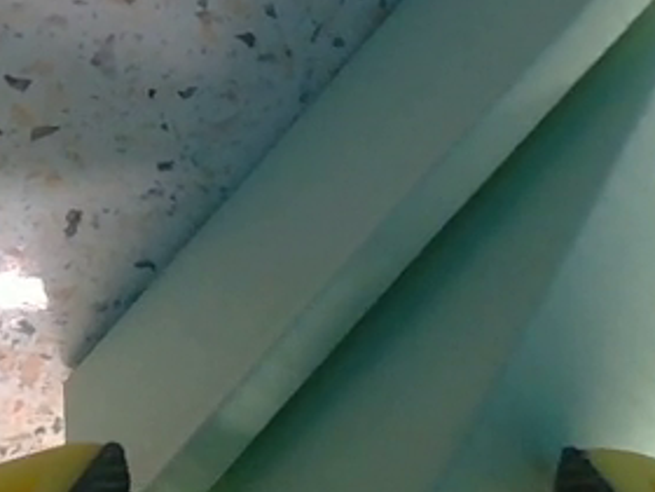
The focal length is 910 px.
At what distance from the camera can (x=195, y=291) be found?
124 millimetres

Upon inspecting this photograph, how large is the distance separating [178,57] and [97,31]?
11mm

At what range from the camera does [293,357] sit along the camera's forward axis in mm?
103

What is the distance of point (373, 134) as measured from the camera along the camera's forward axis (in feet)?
0.365

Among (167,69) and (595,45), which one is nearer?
(595,45)

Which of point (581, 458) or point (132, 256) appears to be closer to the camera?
point (581, 458)

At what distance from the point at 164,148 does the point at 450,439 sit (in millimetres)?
60

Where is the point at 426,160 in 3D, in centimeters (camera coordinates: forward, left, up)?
(10.0, -1.1, 1.0)

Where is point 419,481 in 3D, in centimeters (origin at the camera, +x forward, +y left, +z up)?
(9.3, -0.9, -2.3)

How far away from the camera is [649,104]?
93 mm

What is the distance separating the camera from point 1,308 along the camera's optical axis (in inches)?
5.18

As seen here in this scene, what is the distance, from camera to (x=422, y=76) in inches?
4.36

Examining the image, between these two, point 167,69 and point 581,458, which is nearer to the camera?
point 581,458

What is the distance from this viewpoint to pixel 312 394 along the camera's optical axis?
108 mm

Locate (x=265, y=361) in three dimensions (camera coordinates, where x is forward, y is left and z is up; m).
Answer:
(0.102, 0.007, -0.013)

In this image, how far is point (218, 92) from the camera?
12.7 centimetres

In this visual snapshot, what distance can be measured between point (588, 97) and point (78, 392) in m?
0.082

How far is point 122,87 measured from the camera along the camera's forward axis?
0.122 metres

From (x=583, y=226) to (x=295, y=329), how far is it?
33 millimetres

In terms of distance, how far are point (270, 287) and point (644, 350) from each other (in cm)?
4.3
